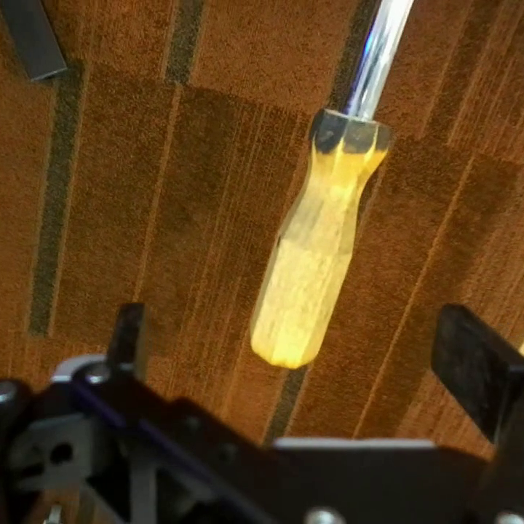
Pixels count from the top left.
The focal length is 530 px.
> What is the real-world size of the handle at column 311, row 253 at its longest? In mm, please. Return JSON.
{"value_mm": 116}
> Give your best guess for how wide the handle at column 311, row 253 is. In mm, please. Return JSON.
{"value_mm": 34}
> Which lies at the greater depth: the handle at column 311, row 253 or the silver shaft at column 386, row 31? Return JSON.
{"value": "handle"}
